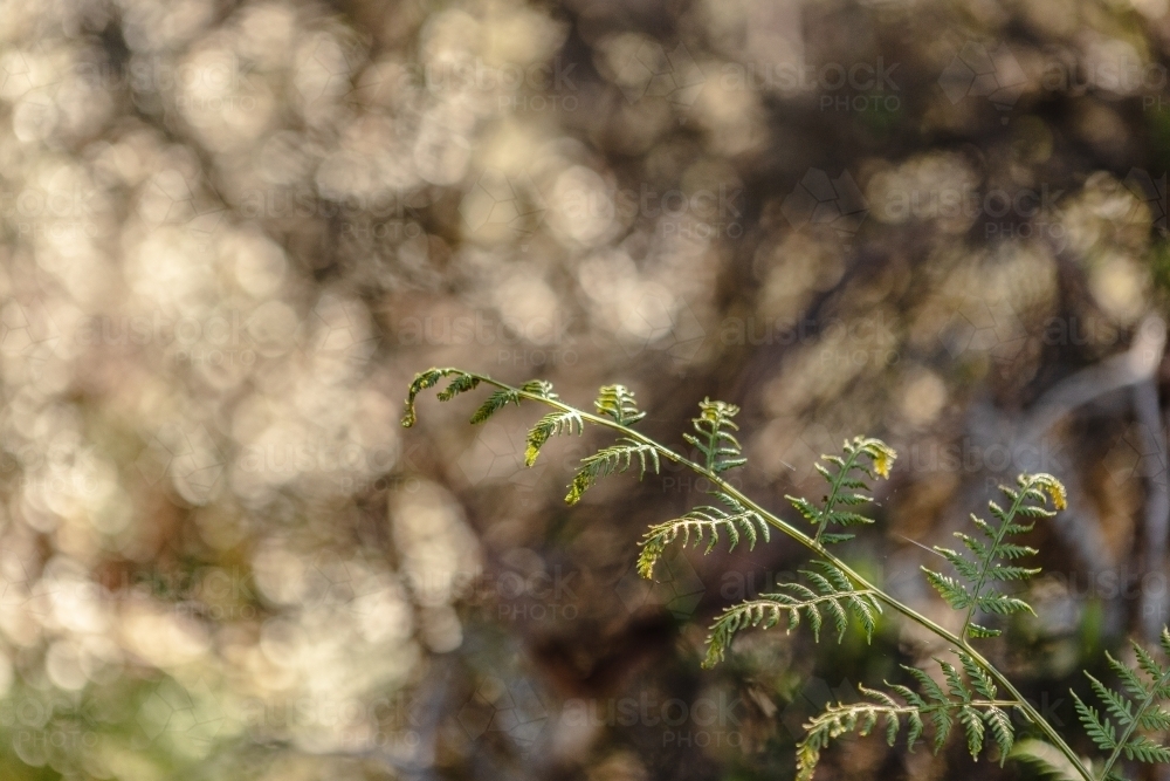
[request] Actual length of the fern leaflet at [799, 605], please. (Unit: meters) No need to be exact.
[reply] Somewhere around 0.06 meters.
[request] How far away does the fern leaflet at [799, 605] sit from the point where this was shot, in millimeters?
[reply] It's about 402 millimeters away.
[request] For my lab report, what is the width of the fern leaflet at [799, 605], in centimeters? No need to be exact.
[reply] 2 centimeters, roughly.
